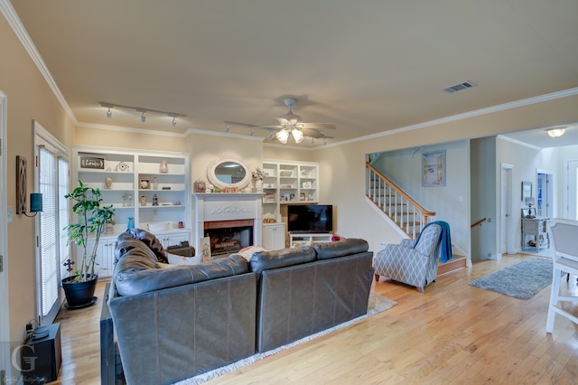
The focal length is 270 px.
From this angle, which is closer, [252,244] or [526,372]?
[526,372]

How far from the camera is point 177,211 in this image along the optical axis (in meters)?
5.95

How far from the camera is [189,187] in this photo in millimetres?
5637

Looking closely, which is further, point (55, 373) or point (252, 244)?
point (252, 244)

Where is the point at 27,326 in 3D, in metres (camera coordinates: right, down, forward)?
(-2.10, 1.08, 2.19)

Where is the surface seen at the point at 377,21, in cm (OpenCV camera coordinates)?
(70, -135, 216)

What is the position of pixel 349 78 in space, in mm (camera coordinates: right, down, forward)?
(698, -1327, 3178)

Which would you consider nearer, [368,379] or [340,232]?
[368,379]

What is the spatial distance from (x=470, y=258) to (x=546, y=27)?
442 cm

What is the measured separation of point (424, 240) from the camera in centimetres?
406

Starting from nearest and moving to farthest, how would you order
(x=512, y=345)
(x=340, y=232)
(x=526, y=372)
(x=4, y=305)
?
(x=4, y=305) < (x=526, y=372) < (x=512, y=345) < (x=340, y=232)

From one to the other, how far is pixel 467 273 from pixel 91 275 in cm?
608

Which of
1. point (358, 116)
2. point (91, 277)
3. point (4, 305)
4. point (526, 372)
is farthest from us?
point (358, 116)

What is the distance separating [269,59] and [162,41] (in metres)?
0.98

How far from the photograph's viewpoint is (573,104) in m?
3.55

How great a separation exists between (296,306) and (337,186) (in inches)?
195

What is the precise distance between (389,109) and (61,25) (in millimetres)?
4060

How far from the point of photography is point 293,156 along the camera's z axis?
25.4 feet

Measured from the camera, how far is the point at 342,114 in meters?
4.62

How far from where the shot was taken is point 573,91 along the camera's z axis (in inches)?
139

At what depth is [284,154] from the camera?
757cm

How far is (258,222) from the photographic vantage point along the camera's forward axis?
244 inches

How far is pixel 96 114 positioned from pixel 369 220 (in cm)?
575
